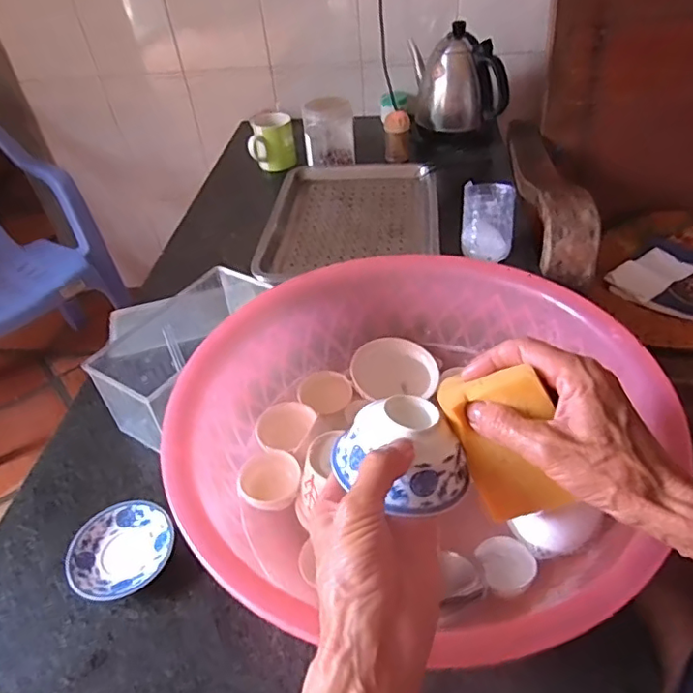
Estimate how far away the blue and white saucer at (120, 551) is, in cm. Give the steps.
Endpoints: (67, 550), (173, 550)
True size ~ 9.6 cm
Apparent size = 173 - 67 = 106 px
Focal length ~ 560 px
Depth = focal length * true size / apparent size = 560 * 9.6 / 106 = 50.7 cm
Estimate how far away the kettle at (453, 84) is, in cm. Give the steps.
Endpoints: (459, 20), (459, 133)
True size ~ 22.5 cm
Apparent size = 133 - 20 = 113 px
Depth = focal length * true size / apparent size = 560 * 22.5 / 113 = 111.5 cm
